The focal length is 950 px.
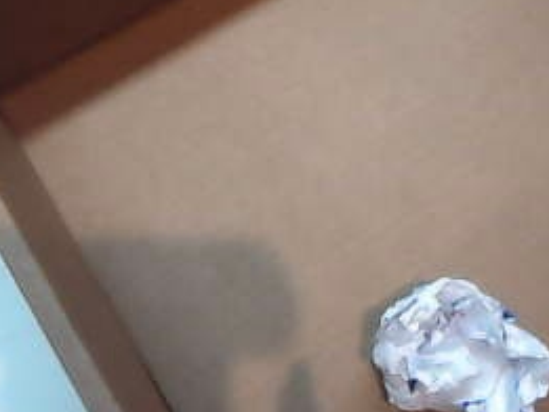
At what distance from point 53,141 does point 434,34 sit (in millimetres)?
113

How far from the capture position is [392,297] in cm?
25.5

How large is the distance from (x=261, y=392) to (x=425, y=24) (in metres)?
0.113

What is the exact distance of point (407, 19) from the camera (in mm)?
275

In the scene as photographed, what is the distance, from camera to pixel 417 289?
253 millimetres

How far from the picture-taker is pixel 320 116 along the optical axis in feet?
0.884

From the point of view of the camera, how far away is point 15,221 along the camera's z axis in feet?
0.689

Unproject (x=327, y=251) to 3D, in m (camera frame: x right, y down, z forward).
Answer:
(0.014, 0.012, 0.259)

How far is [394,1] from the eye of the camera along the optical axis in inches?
10.91

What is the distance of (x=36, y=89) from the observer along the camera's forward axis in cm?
27.9

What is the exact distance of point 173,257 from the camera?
263 mm

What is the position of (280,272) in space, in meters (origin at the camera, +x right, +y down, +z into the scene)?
(0.002, 0.018, 0.259)

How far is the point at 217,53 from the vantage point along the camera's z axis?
277 mm

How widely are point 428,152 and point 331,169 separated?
0.027 m

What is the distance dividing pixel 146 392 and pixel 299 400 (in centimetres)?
4.0

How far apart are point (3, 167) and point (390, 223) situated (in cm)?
10.0

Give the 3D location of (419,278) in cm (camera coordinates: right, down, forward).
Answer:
(3.9, 1.9, 25.5)
